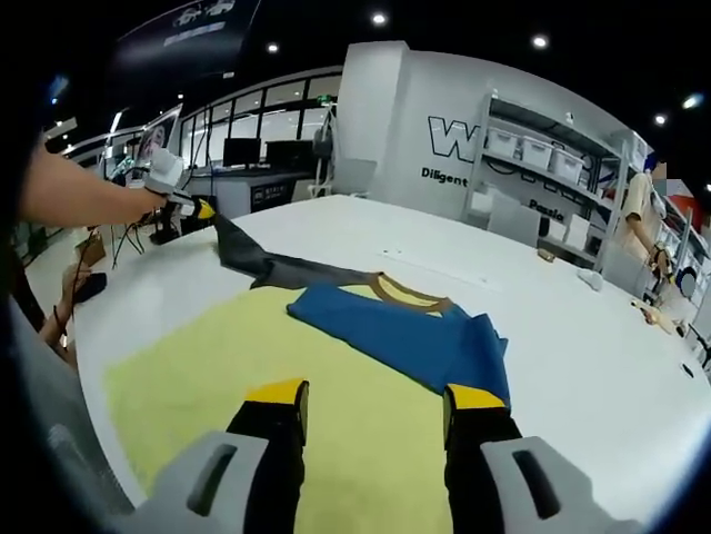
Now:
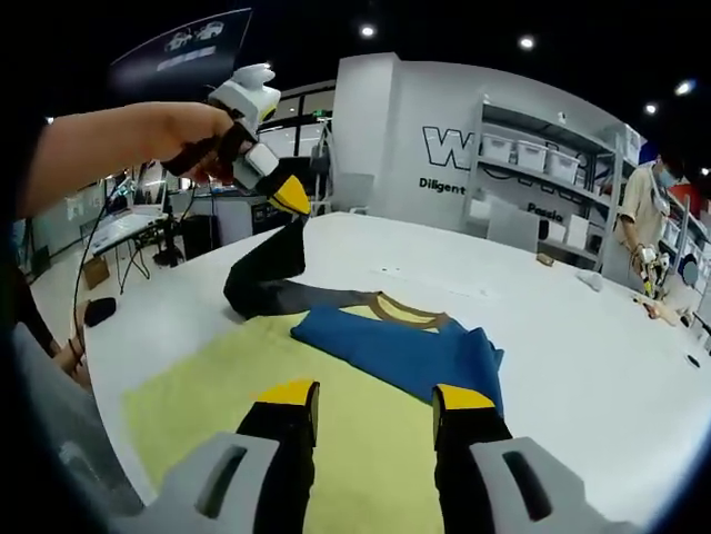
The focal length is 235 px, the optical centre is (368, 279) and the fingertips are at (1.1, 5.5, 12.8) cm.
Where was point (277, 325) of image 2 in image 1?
[272, 301]
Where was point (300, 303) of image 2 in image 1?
[297, 278]
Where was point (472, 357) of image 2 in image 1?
[477, 344]
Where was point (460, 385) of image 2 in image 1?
[469, 382]
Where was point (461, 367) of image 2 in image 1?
[466, 354]
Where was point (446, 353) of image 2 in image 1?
[449, 338]
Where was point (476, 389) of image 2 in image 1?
[485, 387]
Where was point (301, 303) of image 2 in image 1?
[299, 278]
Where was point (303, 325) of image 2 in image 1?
[300, 302]
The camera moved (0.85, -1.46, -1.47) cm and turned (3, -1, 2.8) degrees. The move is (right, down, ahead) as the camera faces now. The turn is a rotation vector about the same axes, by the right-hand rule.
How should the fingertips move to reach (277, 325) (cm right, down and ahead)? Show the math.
Same point in image 1: (272, 301)
Lens distortion: small
Corrected for the turn = (272, 301) rotated by (-3, 1, -2.8) degrees = (278, 318)
Parallax in y = 318 - 325 = -7 px, too small to triangulate
Depth ≈ 31.7 cm
Right of the camera ≈ -13.2 cm
Down from the camera ≈ 6.7 cm
Offset = (right, down, depth) - fingertips = (-13.2, 6.7, 31.7) - (1.1, 5.5, 12.8) = (-14.3, 1.2, 18.9) cm
Would the fingertips close on that exact spot? no
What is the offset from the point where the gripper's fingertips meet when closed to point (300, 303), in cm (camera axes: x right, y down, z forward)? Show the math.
Same point in image 1: (297, 278)
Lens distortion: small
Corrected for the turn = (297, 278) rotated by (-3, 1, -2.8) degrees = (302, 294)
Parallax in y = 294 - 303 = -9 px, too small to triangulate
Depth ≈ 36.6 cm
Right of the camera ≈ -11.0 cm
Down from the camera ≈ 3.8 cm
Offset = (right, down, depth) - fingertips = (-11.0, 3.8, 36.6) - (1.1, 5.5, 12.8) = (-12.1, -1.7, 23.8) cm
Would the fingertips close on that exact spot? no
